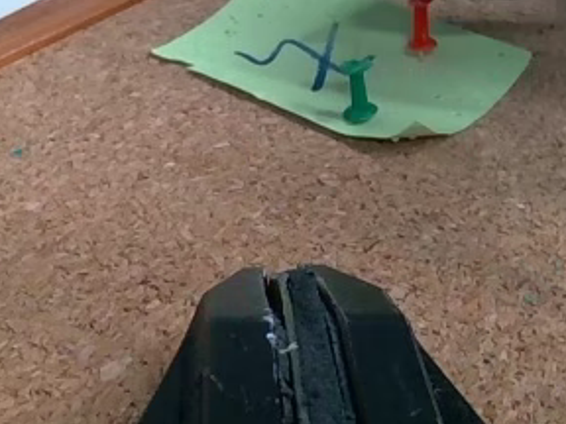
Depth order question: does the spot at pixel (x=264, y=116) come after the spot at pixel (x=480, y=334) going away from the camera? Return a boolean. True
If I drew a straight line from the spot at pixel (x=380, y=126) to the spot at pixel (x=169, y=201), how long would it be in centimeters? 5 cm.
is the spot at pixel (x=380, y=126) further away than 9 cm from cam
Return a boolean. True
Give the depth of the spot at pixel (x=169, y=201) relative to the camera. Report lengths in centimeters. 15 cm.
